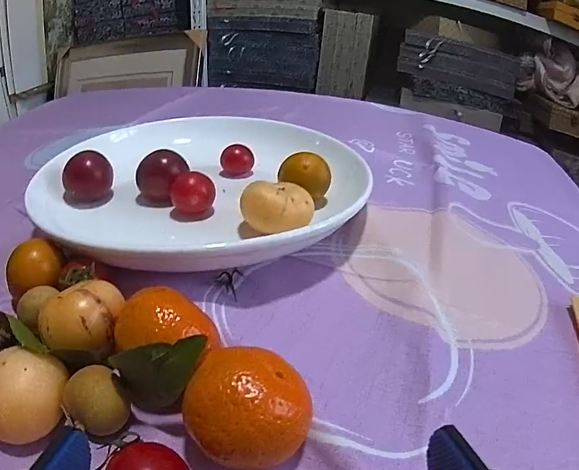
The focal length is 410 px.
closer one (the spot at (142, 65), the spot at (171, 227)): The spot at (171, 227).
more remote of the spot at (407, 418) and the spot at (331, 329): The spot at (331, 329).
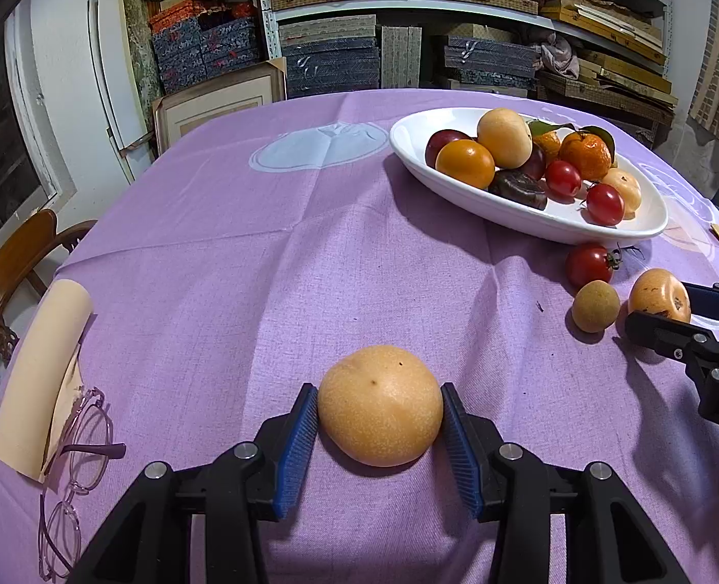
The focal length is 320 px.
closer one (the spot at (520, 327), the spot at (443, 468)): The spot at (443, 468).
more remote of the spot at (307, 193) and the spot at (462, 549): The spot at (307, 193).
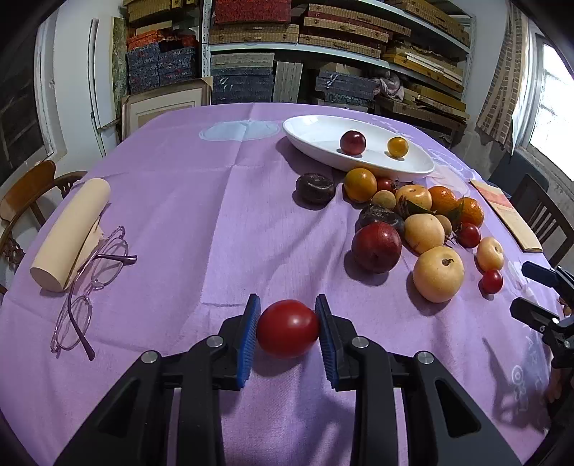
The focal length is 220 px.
closer one (the spot at (437, 301), the spot at (297, 97)): The spot at (437, 301).
more remote of the spot at (285, 308) and the spot at (185, 103): The spot at (185, 103).
